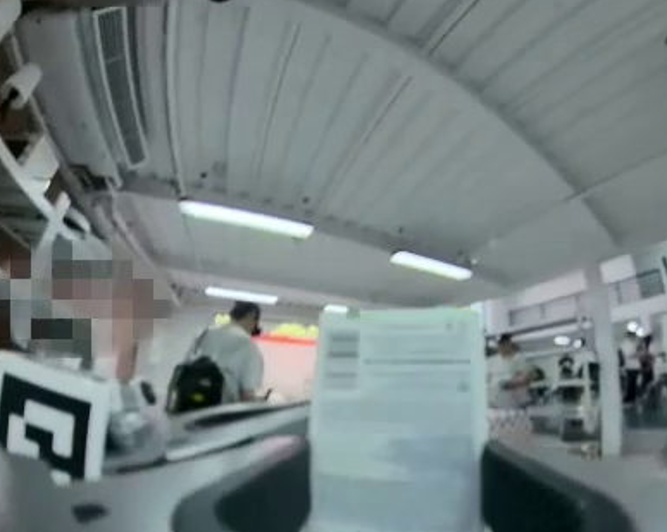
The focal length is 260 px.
What's the distance from my viewpoint to pixel column 281, row 171?
Options: 8 feet | 12 feet | 5 feet

8 feet

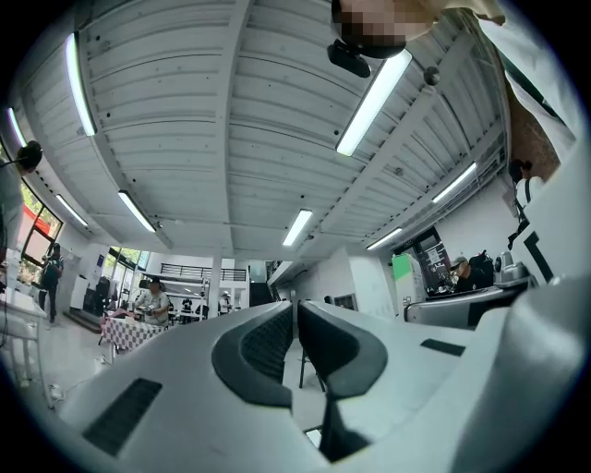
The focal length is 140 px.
What's the distance from my viewpoint to pixel column 268, row 219?
Options: 9 feet | 18 feet

9 feet

